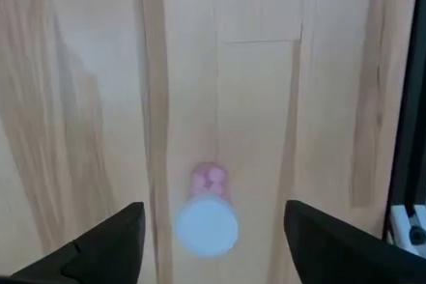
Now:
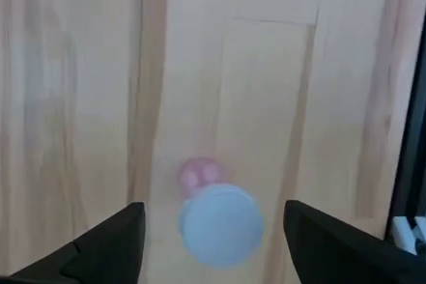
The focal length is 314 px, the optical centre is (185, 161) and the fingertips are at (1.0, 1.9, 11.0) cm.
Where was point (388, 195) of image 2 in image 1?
[386, 186]
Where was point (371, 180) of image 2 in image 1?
[366, 172]
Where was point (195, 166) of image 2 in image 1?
[201, 171]
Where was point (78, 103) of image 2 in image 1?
[104, 127]
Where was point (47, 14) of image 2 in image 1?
[74, 60]
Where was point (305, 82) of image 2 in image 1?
[295, 90]
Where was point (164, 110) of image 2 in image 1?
[172, 126]
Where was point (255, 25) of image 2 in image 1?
[244, 47]
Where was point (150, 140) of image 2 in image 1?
[163, 152]
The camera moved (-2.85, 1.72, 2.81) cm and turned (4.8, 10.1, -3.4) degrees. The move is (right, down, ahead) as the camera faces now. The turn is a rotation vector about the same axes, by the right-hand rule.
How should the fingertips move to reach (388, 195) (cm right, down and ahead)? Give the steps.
Match in image 1: (386, 186)
Lens distortion: small
With the camera's turn undone = (386, 186) rotated by (-4.8, -10.1, 3.4) degrees = (315, 219)
Shift in x = 315 - 388 = -73 px
Pixels from centre = 315 - 185 = 130 px
Depth = (focal length * move right - pixels from centre * move ahead) / shift = (314 * (-2.85) - 130 * 2.81) / (-73) = (-894.9 - 365.3) / (-73) = -1260.2 / (-73) = 17.3 cm
Right of the camera = (x - centre x) * depth / focal length = (388 - 185) * 17.3 / 314 = 11.2 cm
Down from the camera = (y - centre y) * depth / focal length = (195 - 161) * 17.3 / 314 = 1.9 cm
From the fingertips = (right, down, depth) - fingertips = (11.2, 1.9, 17.3) - (1.0, 1.9, 11.0) = (10.2, 0.0, 6.3) cm
Between the fingers? no
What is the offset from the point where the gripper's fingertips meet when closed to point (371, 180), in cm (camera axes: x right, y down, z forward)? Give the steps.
Match in image 1: (366, 172)
Lens distortion: small
With the camera's turn undone = (366, 172) rotated by (-4.8, -10.1, 3.4) degrees = (298, 205)
Shift in x = 298 - 371 = -73 px
Pixels from centre = 298 - 185 = 113 px
Depth = (focal length * move right - pixels from centre * move ahead) / shift = (314 * (-2.85) - 113 * 2.81) / (-73) = (-894.9 - 317.53) / (-73) = -1212.43 / (-73) = 16.6 cm
Right of the camera = (x - centre x) * depth / focal length = (371 - 185) * 16.6 / 314 = 9.8 cm
Down from the camera = (y - centre y) * depth / focal length = (180 - 161) * 16.6 / 314 = 1.0 cm
From the fingertips = (right, down, depth) - fingertips = (9.8, 1.0, 16.6) - (1.0, 1.9, 11.0) = (8.8, -0.9, 5.6) cm
Between the fingers? no
